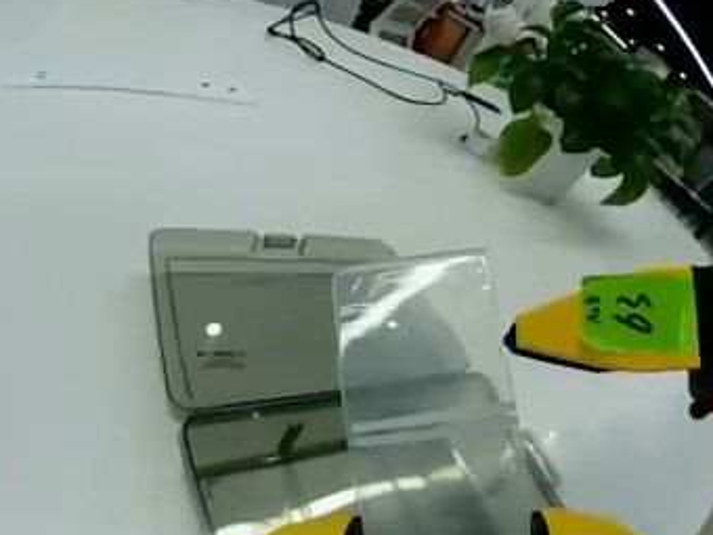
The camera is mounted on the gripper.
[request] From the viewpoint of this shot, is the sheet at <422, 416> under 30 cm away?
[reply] Yes
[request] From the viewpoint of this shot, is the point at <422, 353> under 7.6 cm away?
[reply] No
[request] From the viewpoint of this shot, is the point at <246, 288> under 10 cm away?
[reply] No
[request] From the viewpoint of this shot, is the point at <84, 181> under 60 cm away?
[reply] Yes
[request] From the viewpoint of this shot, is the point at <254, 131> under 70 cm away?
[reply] Yes
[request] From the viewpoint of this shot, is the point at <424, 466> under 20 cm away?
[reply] Yes
